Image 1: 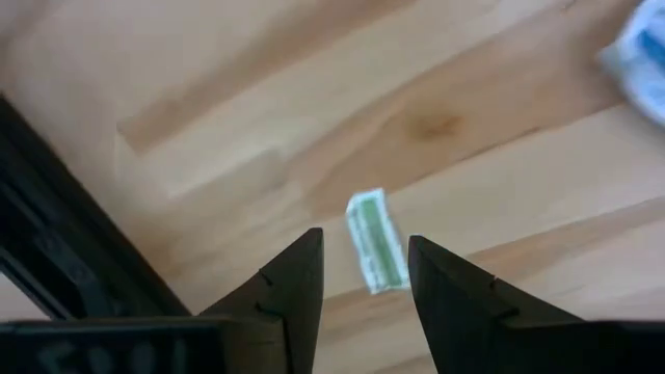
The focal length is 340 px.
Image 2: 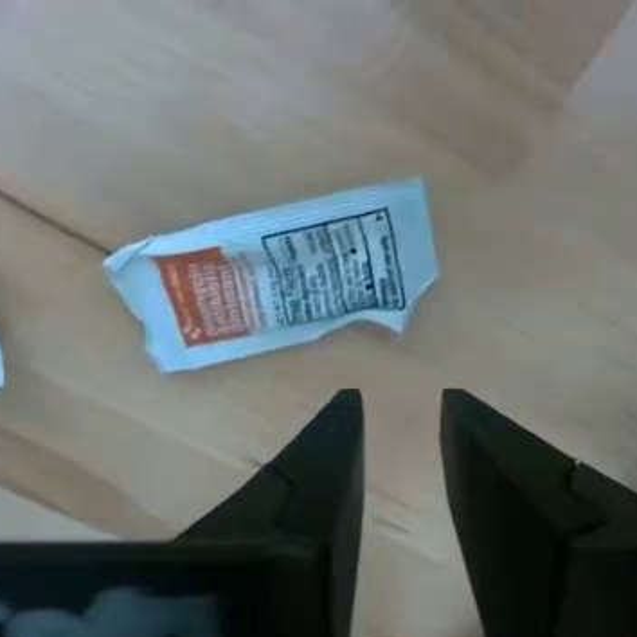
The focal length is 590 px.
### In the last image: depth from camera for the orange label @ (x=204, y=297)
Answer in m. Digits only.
0.121

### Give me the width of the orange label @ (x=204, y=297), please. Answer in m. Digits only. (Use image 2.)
0.014

